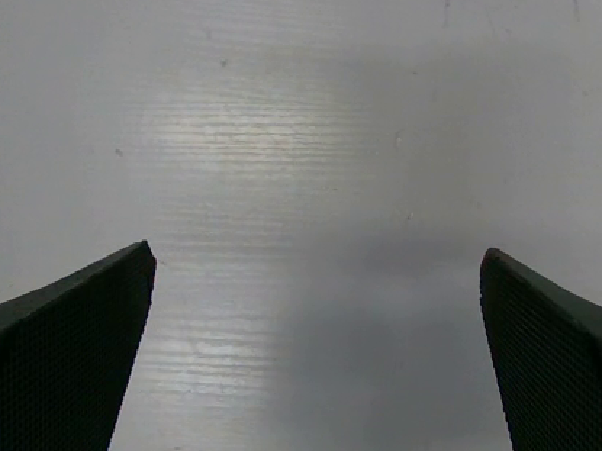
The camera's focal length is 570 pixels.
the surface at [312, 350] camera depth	27 cm
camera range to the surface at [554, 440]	10 cm
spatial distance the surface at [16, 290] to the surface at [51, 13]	13 cm
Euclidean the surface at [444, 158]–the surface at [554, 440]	19 cm
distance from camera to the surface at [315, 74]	27 cm
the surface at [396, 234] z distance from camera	27 cm
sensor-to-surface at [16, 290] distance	28 cm
